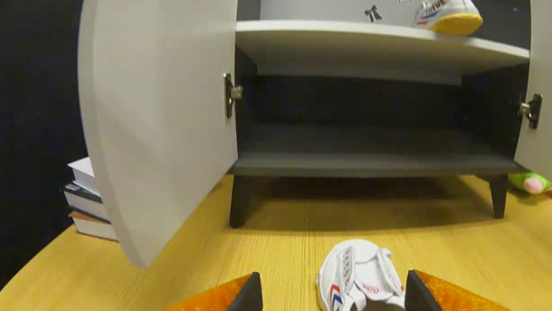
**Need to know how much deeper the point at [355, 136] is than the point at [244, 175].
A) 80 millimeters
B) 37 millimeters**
A) 80 millimeters

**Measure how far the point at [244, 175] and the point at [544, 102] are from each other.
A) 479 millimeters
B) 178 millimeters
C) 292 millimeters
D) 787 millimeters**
A) 479 millimeters

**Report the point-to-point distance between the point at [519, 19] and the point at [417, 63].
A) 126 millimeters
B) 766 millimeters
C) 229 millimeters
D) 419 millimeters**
C) 229 millimeters

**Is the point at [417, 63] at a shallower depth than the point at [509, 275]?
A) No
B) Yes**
A) No

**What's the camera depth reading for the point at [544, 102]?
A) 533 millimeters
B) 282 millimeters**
B) 282 millimeters

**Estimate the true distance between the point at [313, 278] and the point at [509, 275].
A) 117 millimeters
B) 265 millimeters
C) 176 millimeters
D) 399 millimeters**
B) 265 millimeters

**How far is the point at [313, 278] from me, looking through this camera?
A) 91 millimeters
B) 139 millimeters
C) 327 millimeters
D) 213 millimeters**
C) 327 millimeters

